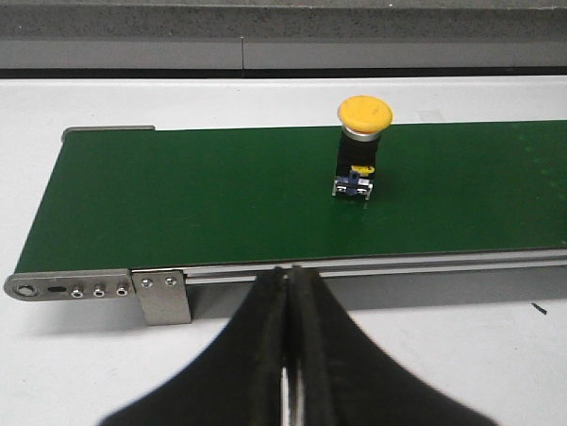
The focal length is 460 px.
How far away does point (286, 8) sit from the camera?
20.53 inches

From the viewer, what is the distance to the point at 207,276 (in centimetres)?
32.4

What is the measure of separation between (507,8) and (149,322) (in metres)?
0.518

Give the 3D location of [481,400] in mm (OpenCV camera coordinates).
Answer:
(139, 131, 332)

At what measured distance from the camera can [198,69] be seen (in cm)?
58.8

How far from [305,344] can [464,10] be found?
55.8cm

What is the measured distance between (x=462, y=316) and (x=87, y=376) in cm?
28.6

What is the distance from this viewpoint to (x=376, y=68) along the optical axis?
1.978 feet

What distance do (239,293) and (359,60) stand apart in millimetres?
361

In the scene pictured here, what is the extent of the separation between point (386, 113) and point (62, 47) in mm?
426

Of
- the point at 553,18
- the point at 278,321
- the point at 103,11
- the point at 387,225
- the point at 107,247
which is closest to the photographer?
the point at 278,321

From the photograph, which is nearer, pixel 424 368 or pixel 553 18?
pixel 424 368

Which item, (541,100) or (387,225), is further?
(541,100)

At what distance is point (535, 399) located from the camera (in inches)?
13.13

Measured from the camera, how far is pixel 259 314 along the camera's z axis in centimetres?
9.4

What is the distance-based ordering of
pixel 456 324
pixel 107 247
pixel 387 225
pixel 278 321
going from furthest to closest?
pixel 456 324
pixel 387 225
pixel 107 247
pixel 278 321

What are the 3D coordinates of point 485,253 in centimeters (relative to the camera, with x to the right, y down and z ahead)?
(14.4, 2.9, 33.2)

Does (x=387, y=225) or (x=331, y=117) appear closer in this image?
(x=387, y=225)

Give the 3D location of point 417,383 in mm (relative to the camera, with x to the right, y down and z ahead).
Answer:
(20, 25, 71)

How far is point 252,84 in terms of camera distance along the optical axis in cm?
58.4

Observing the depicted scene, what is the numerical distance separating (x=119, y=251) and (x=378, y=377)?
11.00 inches

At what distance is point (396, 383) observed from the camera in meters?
0.070

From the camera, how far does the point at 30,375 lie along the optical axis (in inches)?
13.07
